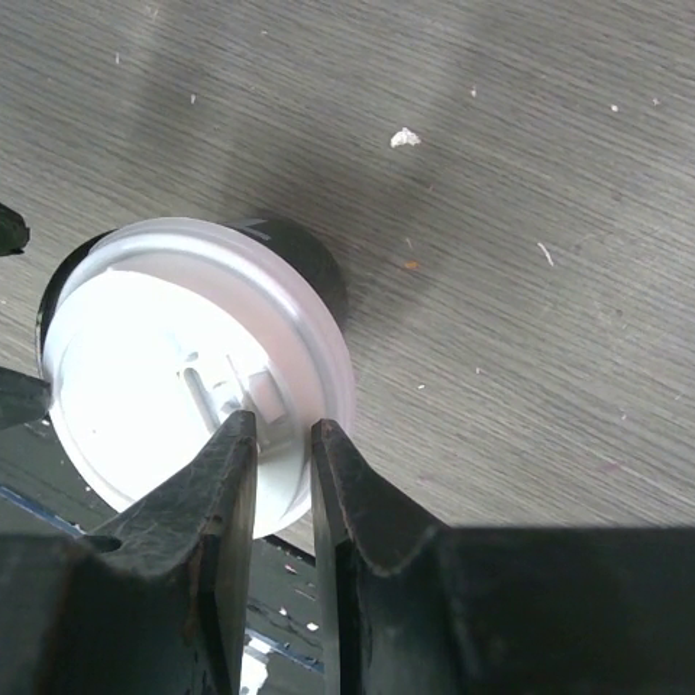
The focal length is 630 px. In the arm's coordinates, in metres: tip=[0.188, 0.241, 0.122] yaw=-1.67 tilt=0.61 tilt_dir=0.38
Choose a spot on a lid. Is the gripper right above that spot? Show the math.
Lid: pixel (193, 333)
Going straight down, the gripper lands at: (282, 431)
Offset right in the picture ≈ -0.021 m
Offset up in the picture ≈ 0.022 m
Picture right, in the arm's axes = (cos(yaw), sin(yaw)) = (cos(-1.67), sin(-1.67)) = (-0.099, -0.995)
Picture up, in the arm's axes = (-sin(yaw), cos(yaw)) = (0.995, -0.099)
Move = offset right × picture right + offset up × picture up = -0.021 × (-0.099, -0.995) + 0.022 × (0.995, -0.099) = (0.024, 0.019) m
New position = tip + move = (0.188, 0.241) + (0.024, 0.019) = (0.212, 0.260) m
Distance to move = √(0.024² + 0.019²) = 0.031 m
Lined up (within 0.02 m)? 0.031 ≥ 0.02, so no
